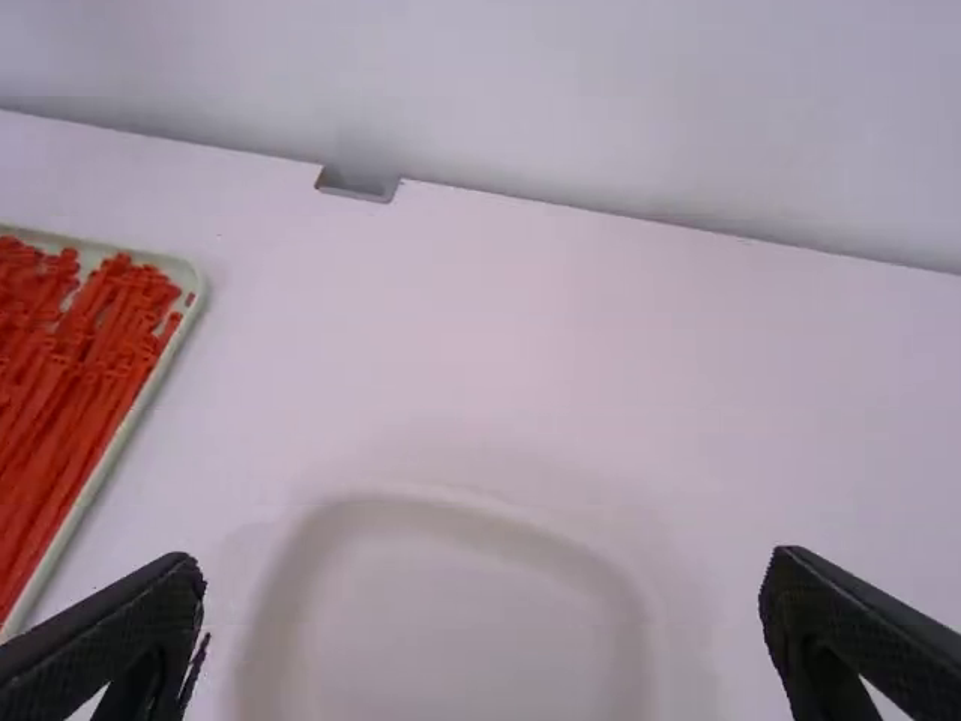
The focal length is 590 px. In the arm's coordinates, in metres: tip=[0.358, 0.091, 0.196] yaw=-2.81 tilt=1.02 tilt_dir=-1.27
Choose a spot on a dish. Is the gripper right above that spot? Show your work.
Dish: pixel (451, 601)
Going straight down, the gripper lands at: (471, 688)
Gap right in the image ≈ -0.010 m
Gap up in the image ≈ 0.041 m
Image right, in the arm's axes = (cos(yaw), sin(yaw)) = (cos(-2.81), sin(-2.81)) = (-0.946, -0.326)
Image up, in the arm's axes = (-sin(yaw), cos(yaw)) = (0.326, -0.946)
Move = gap right · image right + gap up · image up = -0.010 · (-0.946, -0.326) + 0.041 · (0.326, -0.946) = (0.023, -0.036) m
Goal = tip + move = (0.358, 0.091) + (0.023, -0.036) = (0.381, 0.055) m
Distance to move = √(0.023² + (-0.036)²) = 0.043 m
Lined up (within 0.02 m)? 0.043 ≥ 0.02, so no
